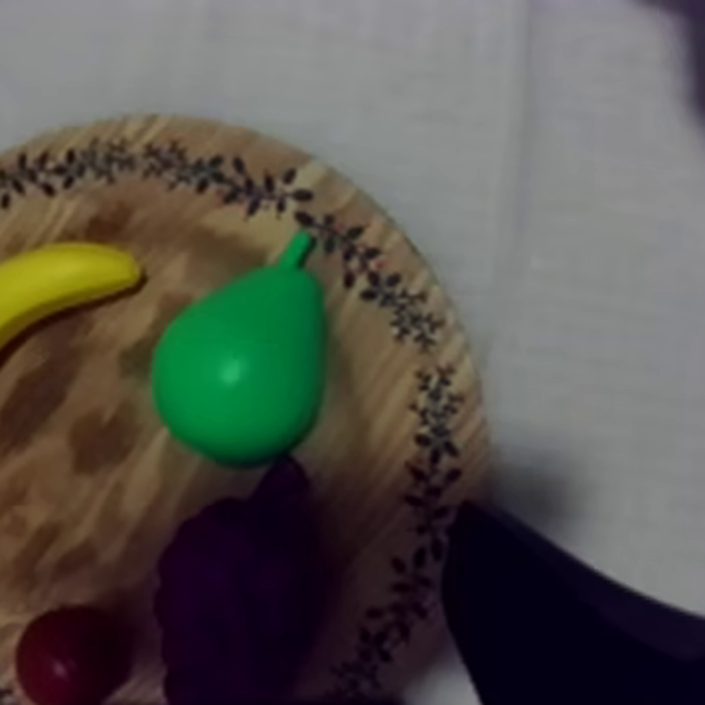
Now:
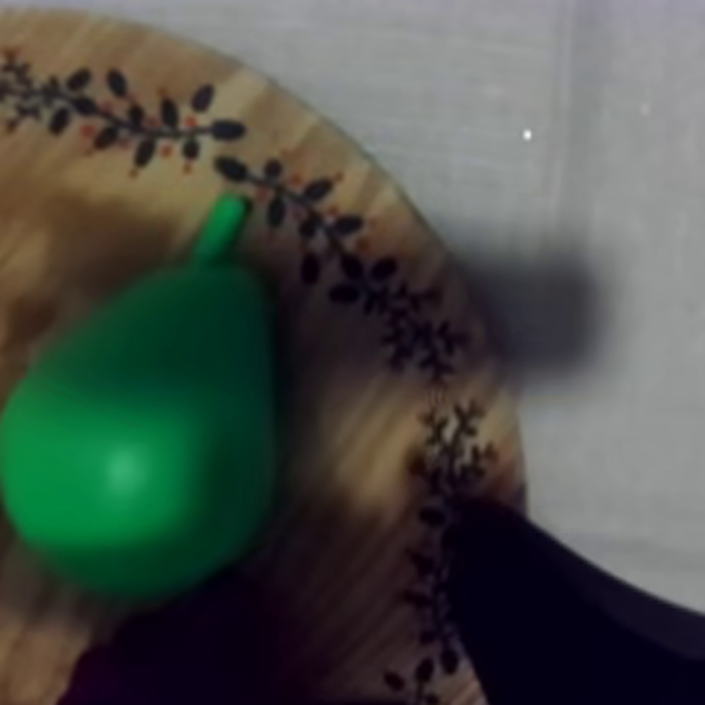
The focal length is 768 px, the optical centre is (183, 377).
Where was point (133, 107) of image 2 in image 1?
[247, 180]
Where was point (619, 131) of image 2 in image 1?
[547, 200]
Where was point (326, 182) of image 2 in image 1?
[360, 228]
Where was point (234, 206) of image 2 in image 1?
[304, 238]
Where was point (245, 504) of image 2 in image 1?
[301, 398]
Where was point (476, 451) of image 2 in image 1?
[451, 396]
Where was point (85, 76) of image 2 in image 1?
[220, 159]
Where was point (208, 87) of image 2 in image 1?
[292, 170]
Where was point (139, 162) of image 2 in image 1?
[249, 213]
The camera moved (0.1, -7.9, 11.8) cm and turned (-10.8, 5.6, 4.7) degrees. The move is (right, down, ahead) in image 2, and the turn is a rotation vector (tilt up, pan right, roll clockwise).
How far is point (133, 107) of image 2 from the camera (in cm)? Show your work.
In image 1: (247, 180)
Lens distortion: too large to triangulate
Depth ≈ 19.8 cm
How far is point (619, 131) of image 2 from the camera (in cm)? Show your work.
In image 1: (547, 200)
Lens distortion: too large to triangulate
Depth ≈ 18.2 cm
